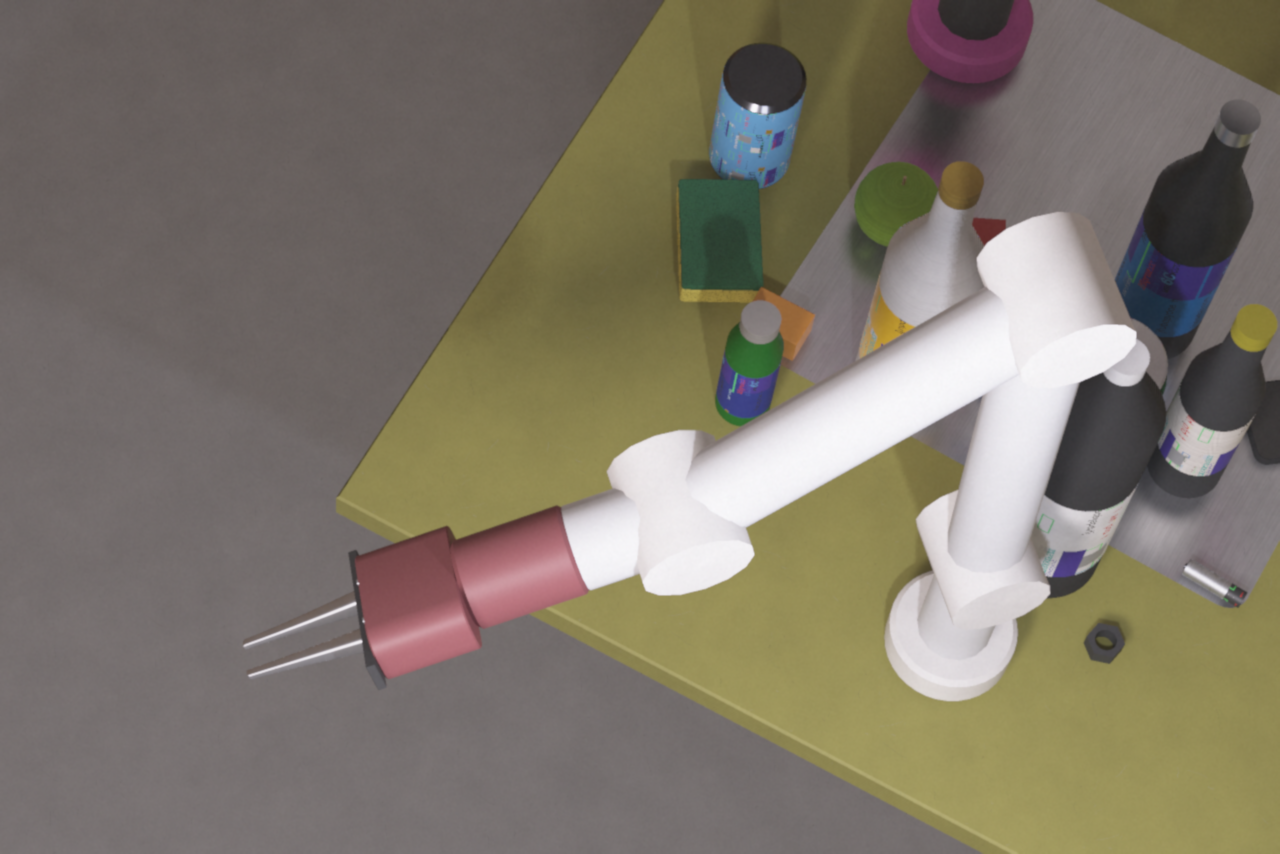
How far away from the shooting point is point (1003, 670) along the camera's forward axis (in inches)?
93.18

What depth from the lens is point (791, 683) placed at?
2.373 metres

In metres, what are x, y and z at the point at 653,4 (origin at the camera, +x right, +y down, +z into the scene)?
(0.016, -0.499, 3.746)

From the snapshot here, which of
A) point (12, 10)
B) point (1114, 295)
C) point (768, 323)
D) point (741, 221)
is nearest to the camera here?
point (1114, 295)

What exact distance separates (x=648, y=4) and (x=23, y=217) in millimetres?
774

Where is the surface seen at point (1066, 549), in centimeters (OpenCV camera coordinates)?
(31.5, 9.0, 234.0)

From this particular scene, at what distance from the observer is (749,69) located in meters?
2.473

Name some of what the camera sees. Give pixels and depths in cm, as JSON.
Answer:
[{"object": "can", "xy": [757, 114], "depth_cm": 246.2}, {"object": "sponge", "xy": [719, 240], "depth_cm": 251.2}]

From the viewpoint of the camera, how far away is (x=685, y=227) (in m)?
2.515

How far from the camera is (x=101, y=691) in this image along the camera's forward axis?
330.6 centimetres

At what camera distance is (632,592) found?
2398mm

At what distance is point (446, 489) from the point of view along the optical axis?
242.5 cm

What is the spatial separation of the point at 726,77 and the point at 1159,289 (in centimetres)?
37.3

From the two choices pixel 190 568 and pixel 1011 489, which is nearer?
pixel 1011 489

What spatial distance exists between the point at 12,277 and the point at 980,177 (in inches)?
62.66

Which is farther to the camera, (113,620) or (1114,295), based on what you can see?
(113,620)

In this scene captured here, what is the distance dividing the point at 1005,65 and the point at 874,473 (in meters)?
0.388

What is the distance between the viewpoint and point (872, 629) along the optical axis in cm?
239.8
